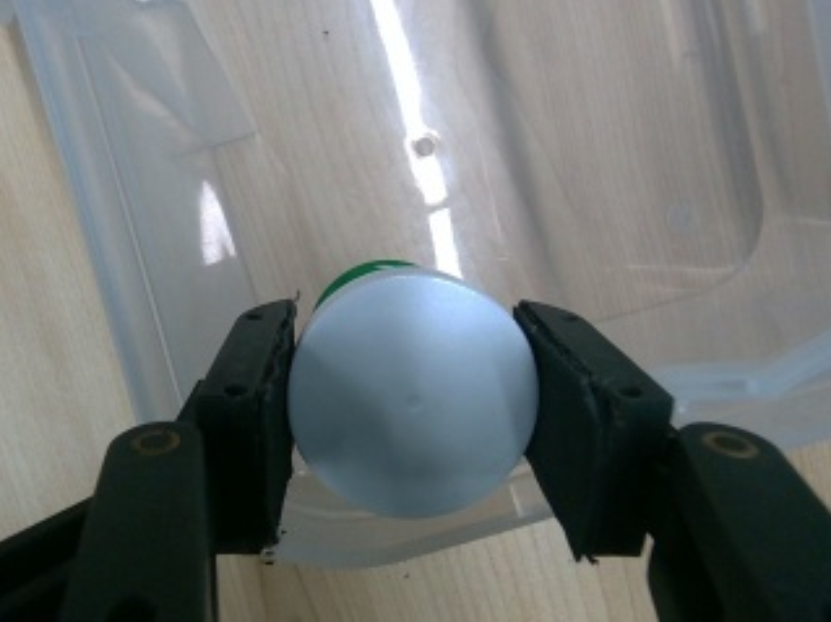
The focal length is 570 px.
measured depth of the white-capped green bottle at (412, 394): 88 mm.
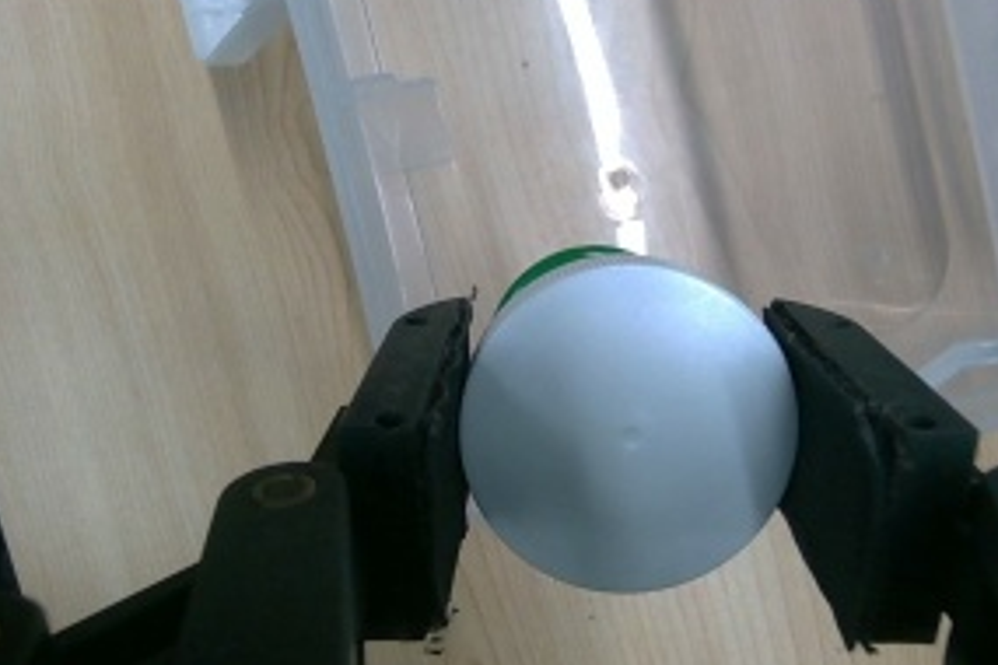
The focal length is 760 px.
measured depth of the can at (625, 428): 89 mm.
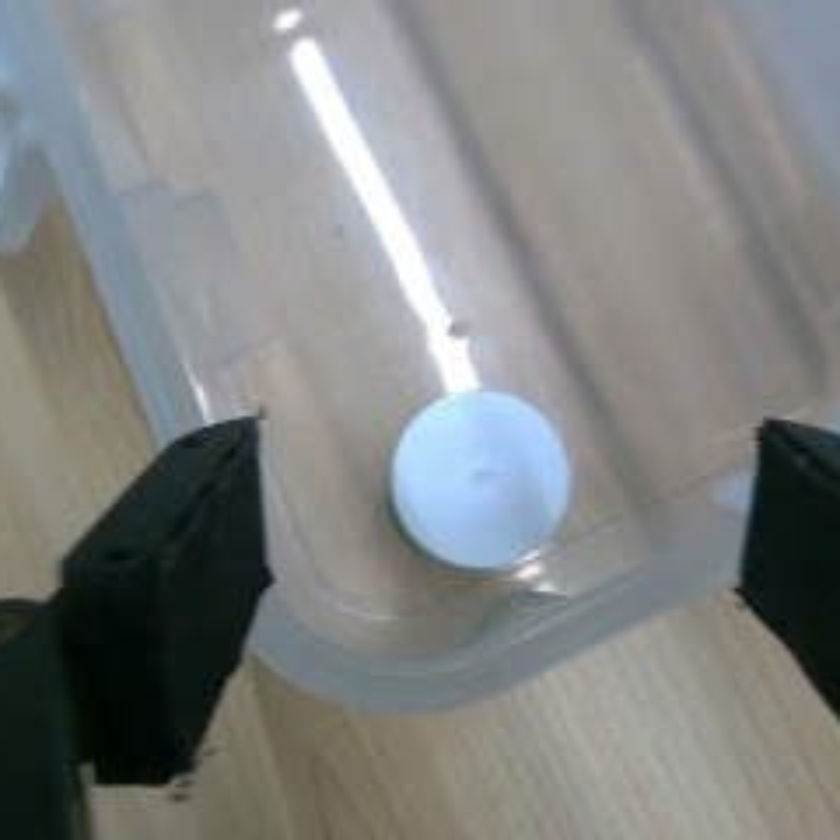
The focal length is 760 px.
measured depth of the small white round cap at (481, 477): 200 mm.
